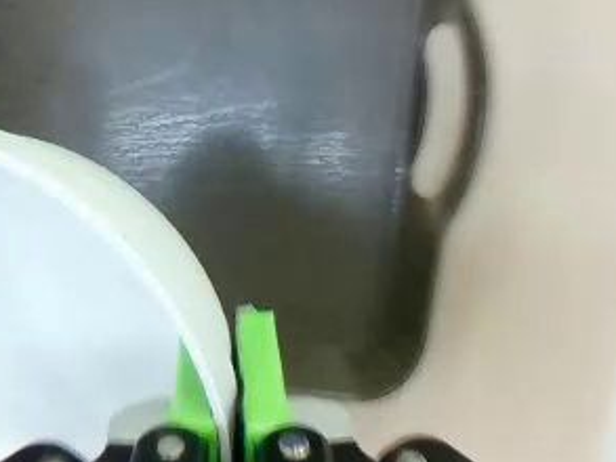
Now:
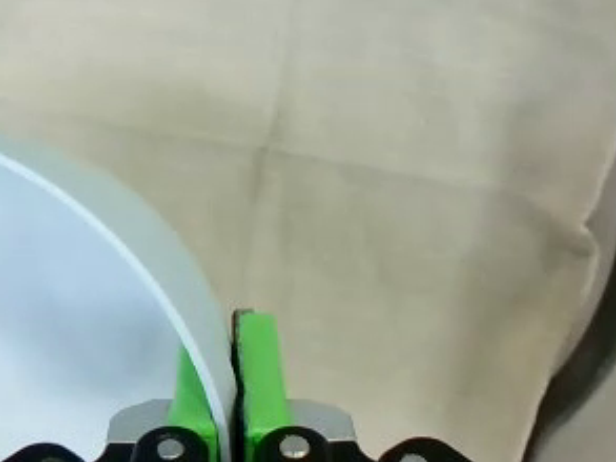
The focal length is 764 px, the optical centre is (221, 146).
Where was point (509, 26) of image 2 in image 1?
out of view
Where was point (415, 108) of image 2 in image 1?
[336, 42]
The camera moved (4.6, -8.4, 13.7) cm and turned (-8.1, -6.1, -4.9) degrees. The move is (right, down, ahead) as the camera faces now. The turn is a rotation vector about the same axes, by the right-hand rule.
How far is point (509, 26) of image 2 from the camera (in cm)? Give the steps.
Match in image 1: out of view, so can't triangulate
Depth ≈ 19.9 cm
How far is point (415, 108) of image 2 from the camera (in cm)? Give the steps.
Match in image 1: (336, 42)
Lens distortion: small
Corrected for the turn = (336, 42) rotated by (8.1, 6.1, 4.9) degrees = (439, -60)
Disparity in y = -60 - 108 = -168 px
Pixels from centre = -60 - 146 = -206 px
Depth = (focal length * move down - pixels from centre * move ahead) / disparity = (764 * (-8.4) - (-206) * 13.7) / (-168) = (-6417.6 - (-2822.2)) / (-168) = -3595.4 / (-168) = 21.4 cm
